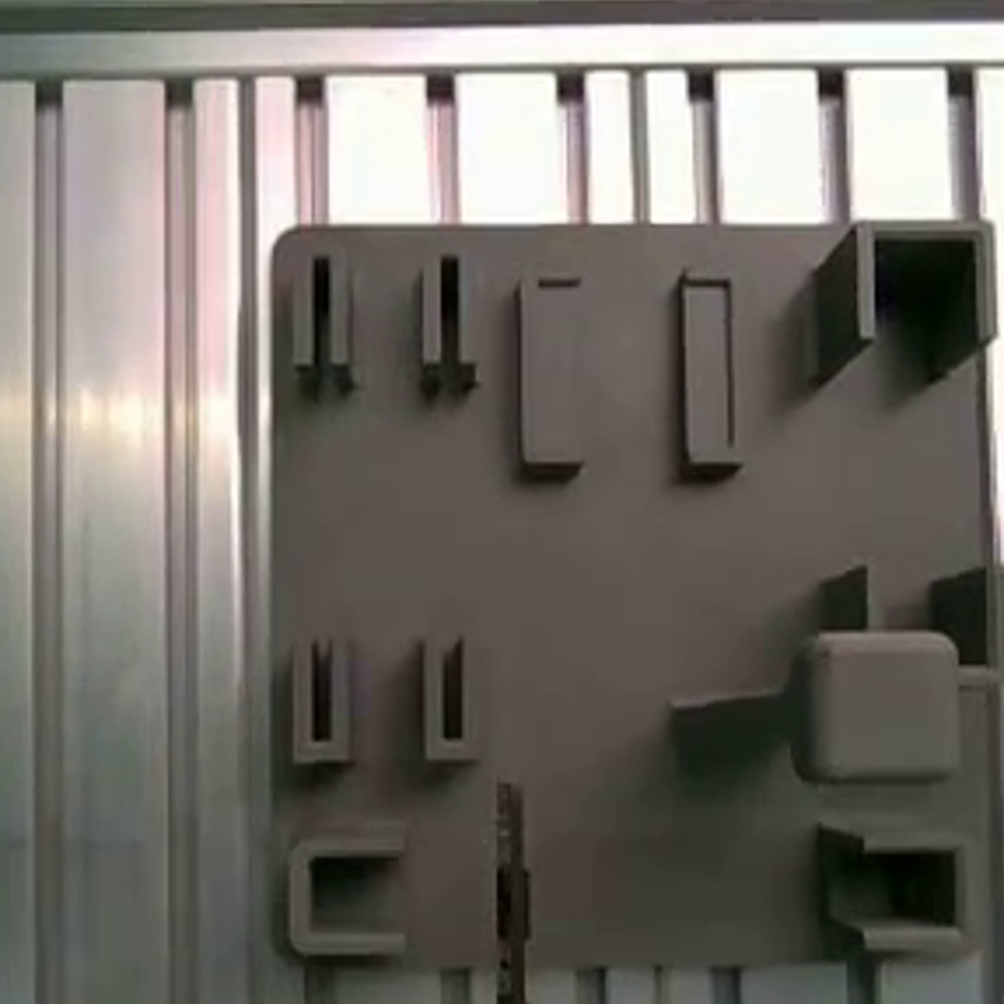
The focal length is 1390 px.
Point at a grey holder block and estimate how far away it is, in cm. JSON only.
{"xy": [890, 883], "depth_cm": 38.6}
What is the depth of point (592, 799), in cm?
40.1
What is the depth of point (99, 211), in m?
0.41
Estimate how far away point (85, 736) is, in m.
0.41
